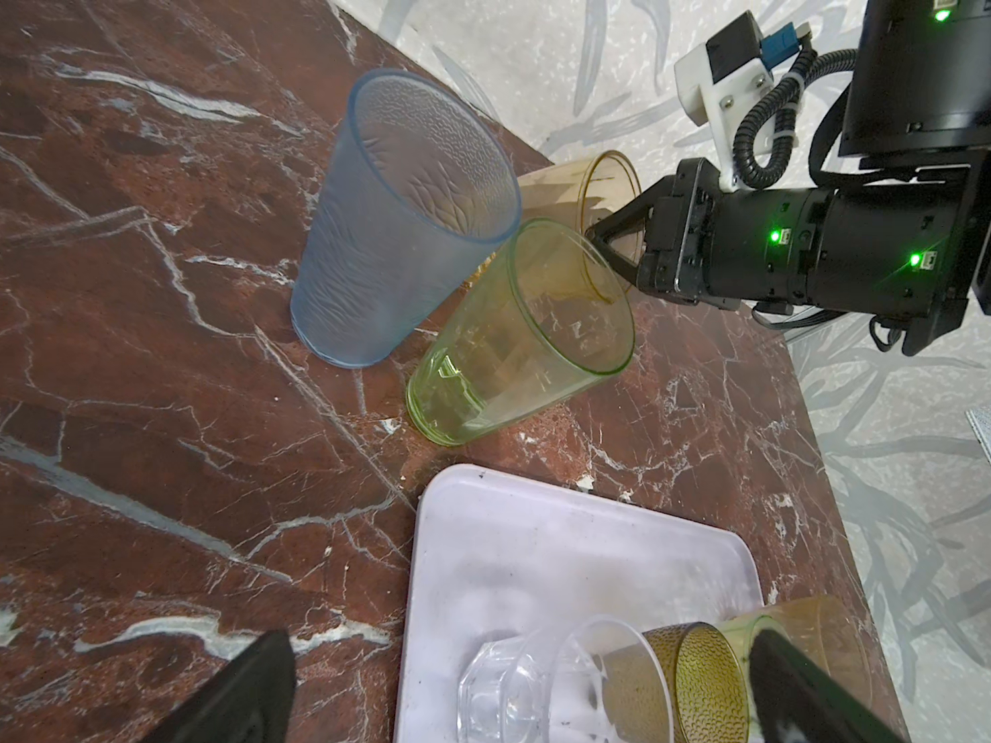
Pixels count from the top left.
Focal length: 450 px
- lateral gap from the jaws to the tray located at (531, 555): right 4 millimetres
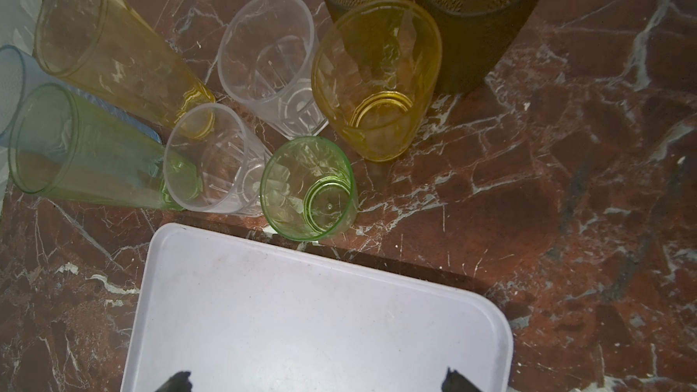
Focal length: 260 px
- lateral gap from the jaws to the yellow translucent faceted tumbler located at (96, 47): left 165 millimetres
